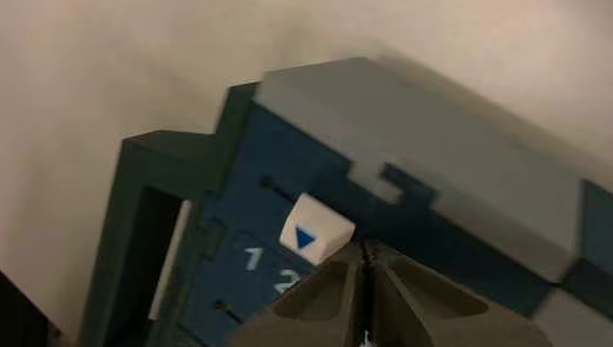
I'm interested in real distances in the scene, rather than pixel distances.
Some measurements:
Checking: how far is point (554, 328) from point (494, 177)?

0.044 m

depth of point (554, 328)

0.128 m

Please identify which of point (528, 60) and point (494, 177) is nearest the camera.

point (494, 177)

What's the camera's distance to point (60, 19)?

0.319 m

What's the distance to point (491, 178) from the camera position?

0.141 m

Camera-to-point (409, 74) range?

0.218 m

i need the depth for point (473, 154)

0.153 m

